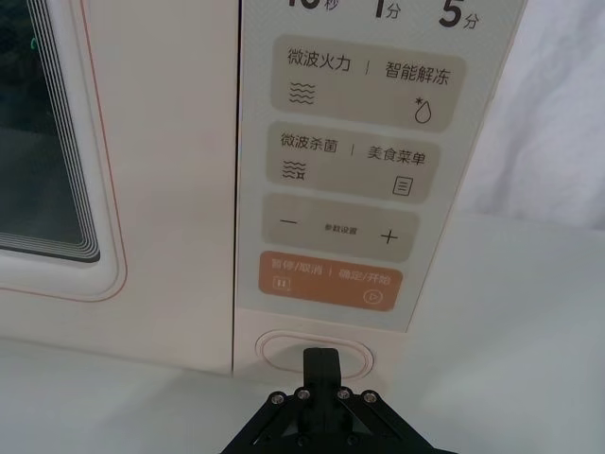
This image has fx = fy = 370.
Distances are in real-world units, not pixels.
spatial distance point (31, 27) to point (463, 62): 13.6 centimetres
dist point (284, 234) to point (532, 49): 40.2 centimetres
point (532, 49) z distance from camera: 39.2 centimetres
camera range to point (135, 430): 17.9 centimetres
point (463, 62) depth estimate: 10.9 centimetres
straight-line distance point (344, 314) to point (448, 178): 7.3 centimetres
